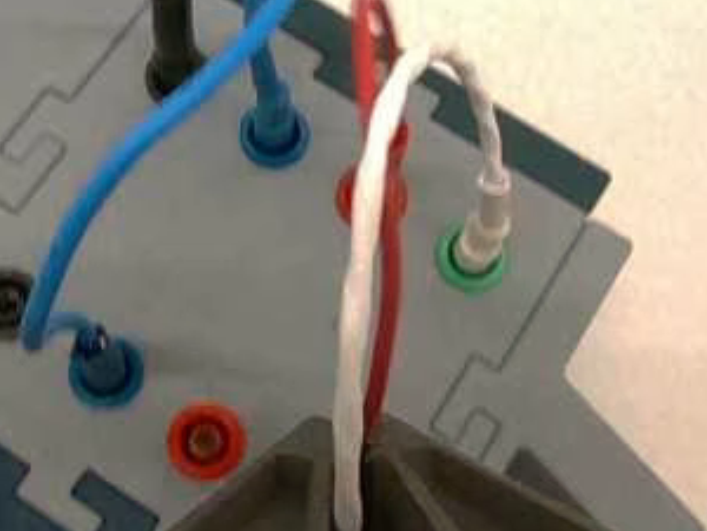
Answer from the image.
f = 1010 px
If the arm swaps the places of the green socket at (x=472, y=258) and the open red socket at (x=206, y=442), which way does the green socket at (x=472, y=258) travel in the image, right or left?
left
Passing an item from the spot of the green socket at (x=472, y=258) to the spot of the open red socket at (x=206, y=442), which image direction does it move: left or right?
left
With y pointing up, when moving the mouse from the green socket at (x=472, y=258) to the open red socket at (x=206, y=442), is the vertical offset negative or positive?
negative
